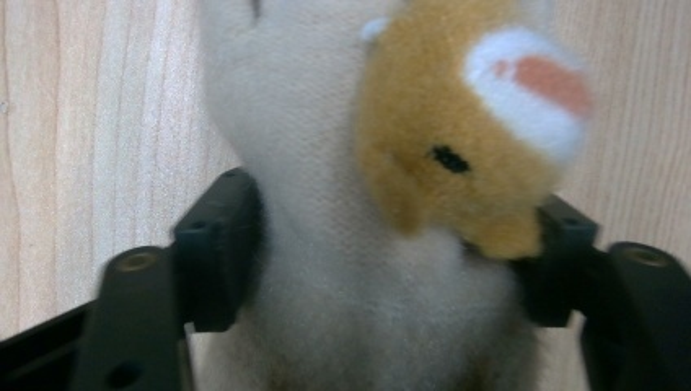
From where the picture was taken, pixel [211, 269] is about 0.07m away.
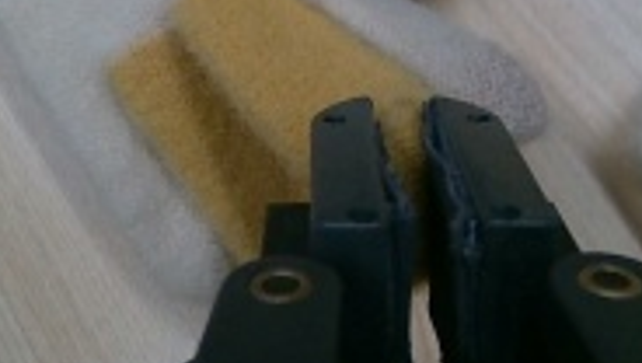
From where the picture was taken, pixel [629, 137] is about 0.16m away.
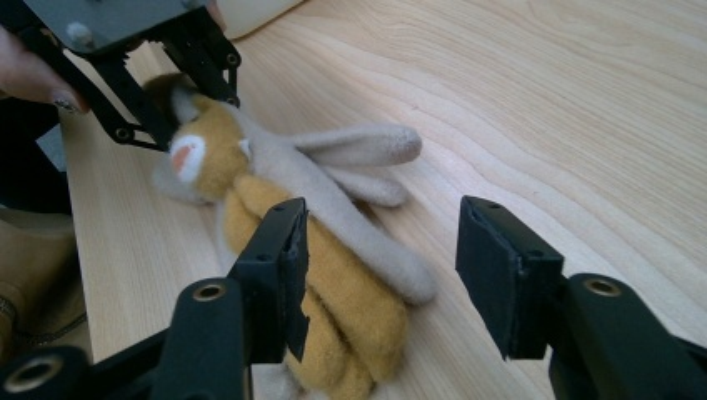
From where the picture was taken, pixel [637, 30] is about 0.22m away.
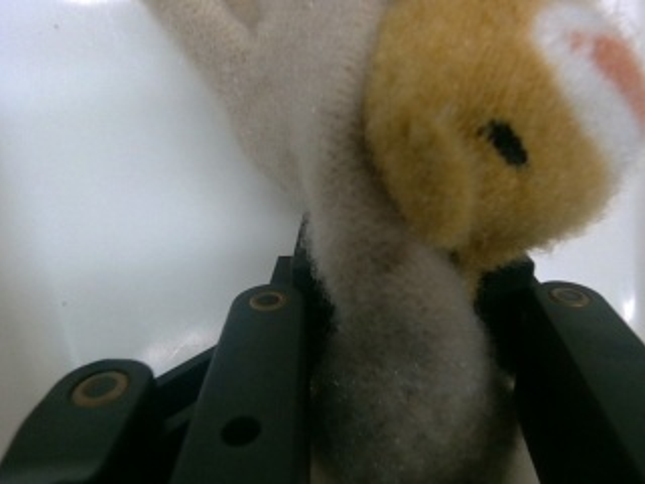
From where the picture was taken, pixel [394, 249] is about 0.07m away.
